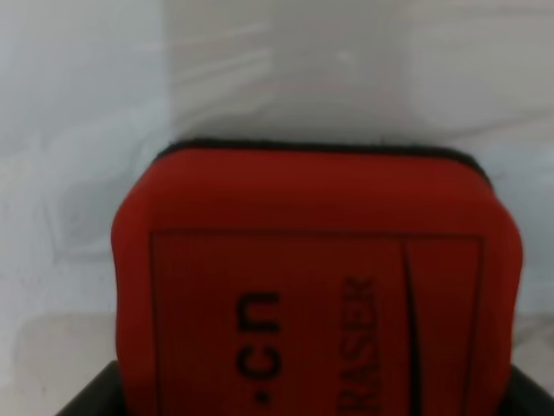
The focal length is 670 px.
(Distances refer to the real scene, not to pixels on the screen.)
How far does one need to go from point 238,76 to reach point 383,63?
0.02 meters

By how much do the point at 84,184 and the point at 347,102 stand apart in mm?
40

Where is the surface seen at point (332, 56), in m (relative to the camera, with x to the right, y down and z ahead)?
(0.007, -0.020, 0.090)

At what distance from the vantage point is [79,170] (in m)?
0.10

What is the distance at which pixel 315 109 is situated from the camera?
93 millimetres

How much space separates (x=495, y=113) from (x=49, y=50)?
61mm

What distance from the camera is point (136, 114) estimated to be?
0.10 metres

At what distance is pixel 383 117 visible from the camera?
0.306 ft

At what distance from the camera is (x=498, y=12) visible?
0.09 m

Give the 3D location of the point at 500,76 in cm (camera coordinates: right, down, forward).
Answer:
(3.0, -1.8, 9.1)

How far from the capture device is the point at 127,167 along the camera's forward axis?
0.10 metres

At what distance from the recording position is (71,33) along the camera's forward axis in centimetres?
9.0

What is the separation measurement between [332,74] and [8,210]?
0.05m

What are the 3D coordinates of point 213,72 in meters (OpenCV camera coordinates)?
(-0.009, -0.019, 0.092)

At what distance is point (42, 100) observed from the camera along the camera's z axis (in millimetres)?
94

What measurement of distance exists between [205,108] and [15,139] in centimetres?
2.8

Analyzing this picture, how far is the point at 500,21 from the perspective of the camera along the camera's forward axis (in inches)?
3.46
